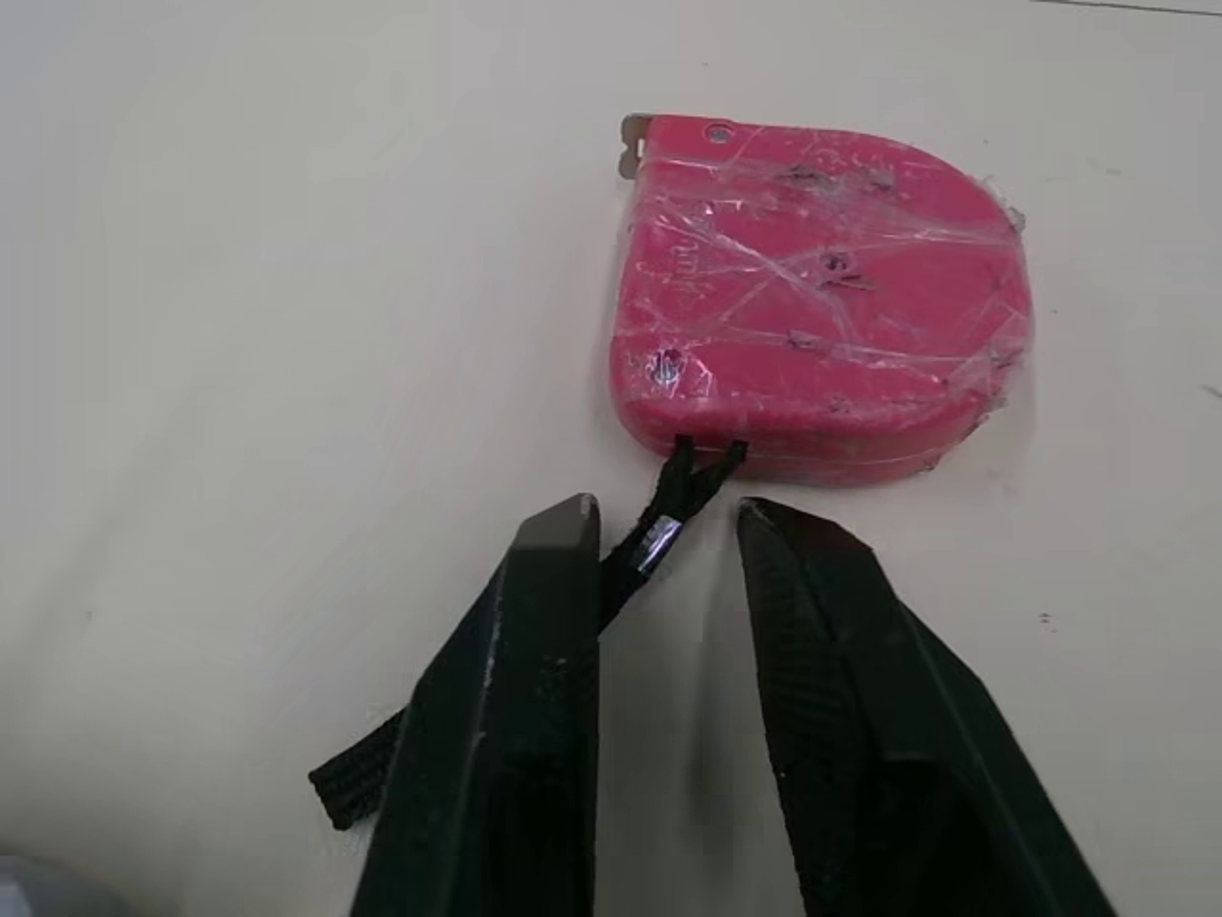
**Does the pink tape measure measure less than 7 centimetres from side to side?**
yes

